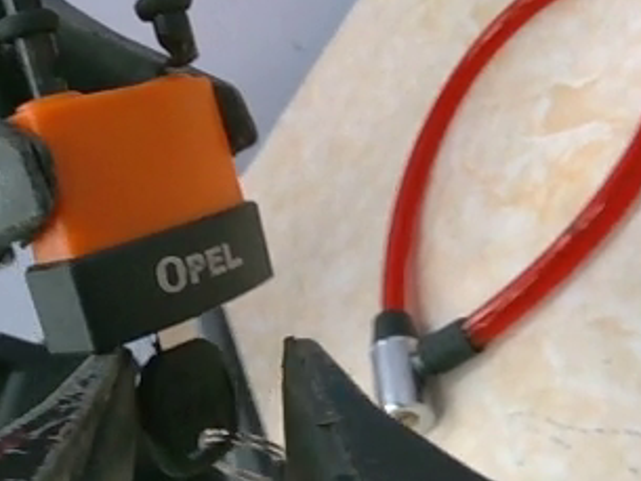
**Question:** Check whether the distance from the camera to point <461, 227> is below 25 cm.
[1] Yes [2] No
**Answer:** [2] No

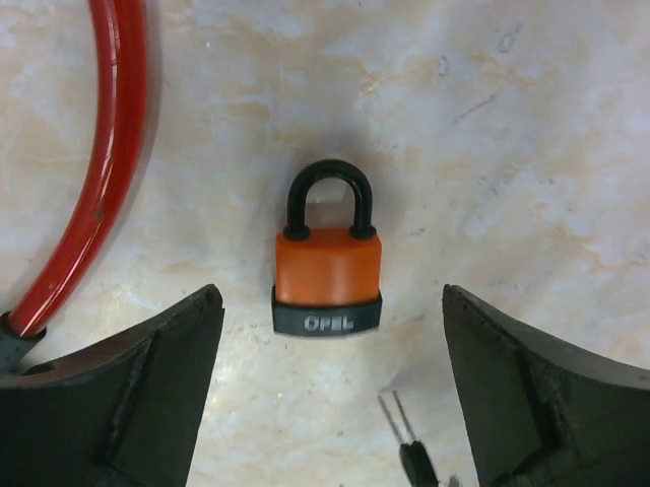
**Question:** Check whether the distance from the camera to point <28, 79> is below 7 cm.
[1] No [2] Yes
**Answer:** [1] No

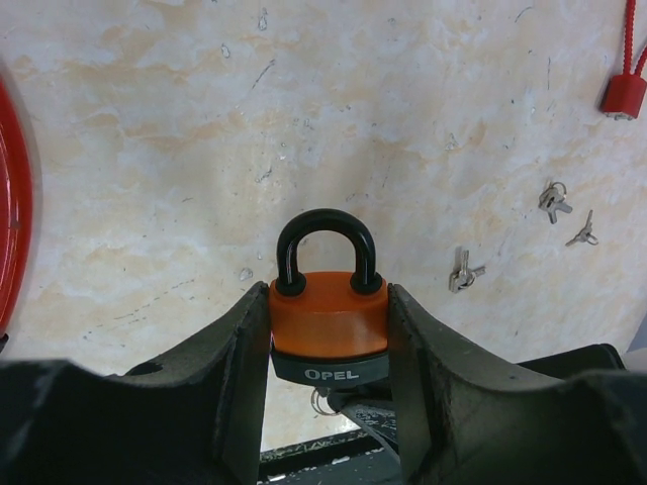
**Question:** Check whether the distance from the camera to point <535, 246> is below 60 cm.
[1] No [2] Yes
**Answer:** [2] Yes

